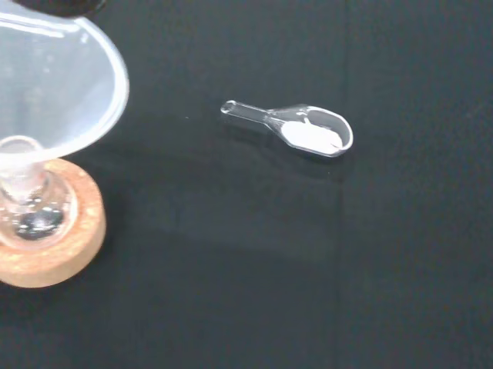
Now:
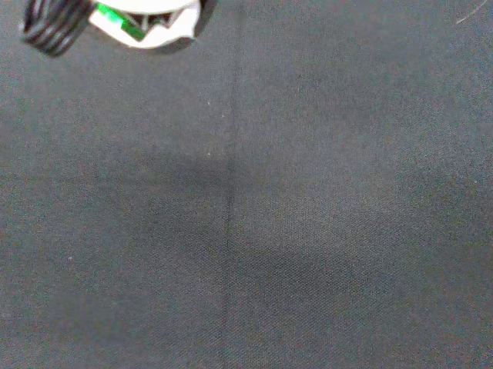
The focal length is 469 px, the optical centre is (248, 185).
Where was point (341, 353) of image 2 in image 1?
[397, 281]
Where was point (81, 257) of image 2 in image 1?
[266, 213]
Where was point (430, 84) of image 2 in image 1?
[452, 146]
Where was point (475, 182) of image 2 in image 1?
[471, 205]
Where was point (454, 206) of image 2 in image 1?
[459, 216]
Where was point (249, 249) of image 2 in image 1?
[351, 223]
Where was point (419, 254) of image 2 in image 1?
[439, 239]
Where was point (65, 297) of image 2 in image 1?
[260, 233]
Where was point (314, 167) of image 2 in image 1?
[387, 184]
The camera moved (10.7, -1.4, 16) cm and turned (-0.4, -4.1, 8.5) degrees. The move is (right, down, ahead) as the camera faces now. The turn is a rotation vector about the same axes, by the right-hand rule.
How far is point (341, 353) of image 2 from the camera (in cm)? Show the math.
Same point in image 1: (397, 281)
Lens distortion: small
Corrected for the turn = (397, 281) rotated by (0.4, 4.1, -8.5) degrees = (447, 254)
Disparity in x = 447 − 341 = 106 px
Pixels from centre = 447 − 248 = 199 px
Depth = (focal length × move right − pixels from centre × move ahead) ÷ disparity = (469 × 10.7 − 199 × 16) ÷ 106 = (5018.3 − 3184) ÷ 106 = 1834.3 ÷ 106 = 17.3 cm
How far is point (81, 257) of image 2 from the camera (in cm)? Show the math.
Same point in image 1: (266, 213)
Lens distortion: small
Corrected for the turn = (266, 213) rotated by (0.4, 4.1, -8.5) degrees = (303, 204)
Disparity in x = 303 − 81 = 222 px
Pixels from centre = 303 − 248 = 55 px
Depth = (focal length × move right − pixels from centre × move ahead) ÷ disparity = (469 × 10.7 − 55 × 16) ÷ 222 = (5018.3 − 880) ÷ 222 = 4138.3 ÷ 222 = 18.6 cm
